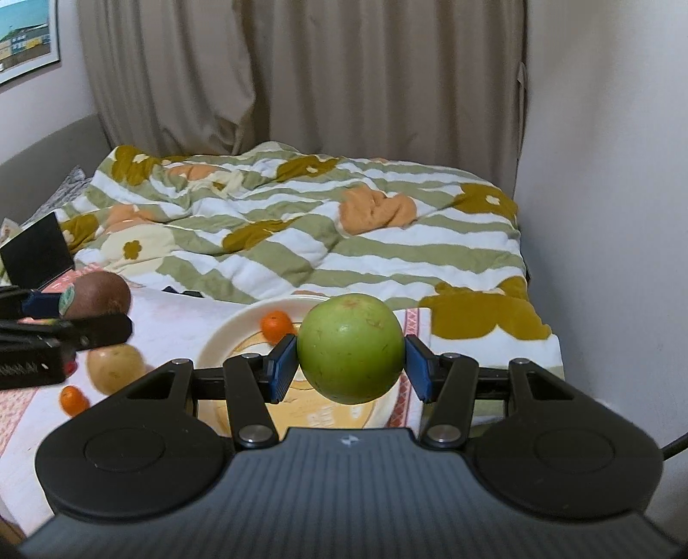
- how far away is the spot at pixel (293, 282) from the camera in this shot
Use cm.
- 70.1 centimetres
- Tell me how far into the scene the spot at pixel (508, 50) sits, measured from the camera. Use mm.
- 902 millimetres
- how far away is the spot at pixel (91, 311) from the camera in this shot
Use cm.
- 14.1 centimetres
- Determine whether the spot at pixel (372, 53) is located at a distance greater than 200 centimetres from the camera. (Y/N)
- N
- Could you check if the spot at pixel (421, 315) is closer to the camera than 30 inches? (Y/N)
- Y
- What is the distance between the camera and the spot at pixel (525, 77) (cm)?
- 90.5 centimetres
